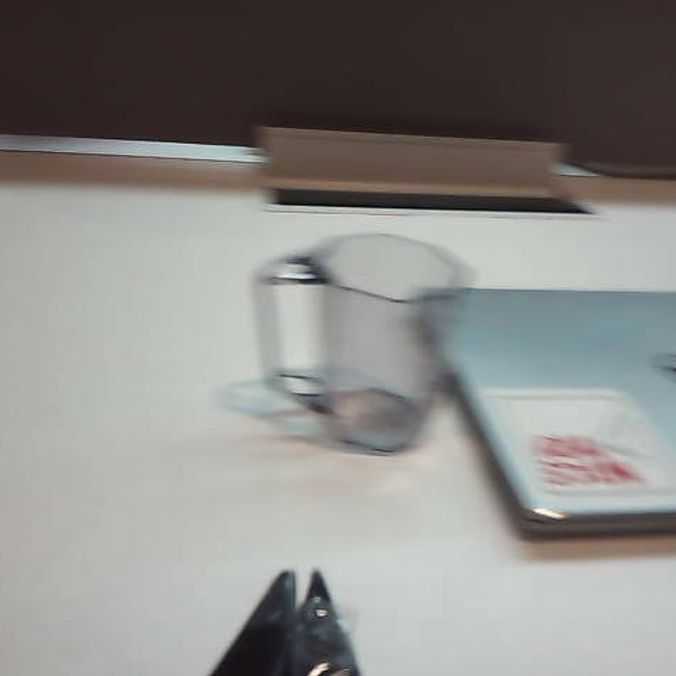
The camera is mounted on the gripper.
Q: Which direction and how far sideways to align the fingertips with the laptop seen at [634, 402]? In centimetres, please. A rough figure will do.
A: 17 cm to the right
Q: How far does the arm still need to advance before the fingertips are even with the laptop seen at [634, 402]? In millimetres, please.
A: 260 mm
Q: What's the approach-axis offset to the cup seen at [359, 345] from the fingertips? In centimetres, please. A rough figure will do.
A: 21 cm
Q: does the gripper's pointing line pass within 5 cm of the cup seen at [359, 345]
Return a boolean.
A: false
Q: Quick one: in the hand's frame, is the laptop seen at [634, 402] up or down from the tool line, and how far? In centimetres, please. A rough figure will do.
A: 14 cm down
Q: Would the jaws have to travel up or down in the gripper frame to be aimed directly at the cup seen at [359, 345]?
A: down
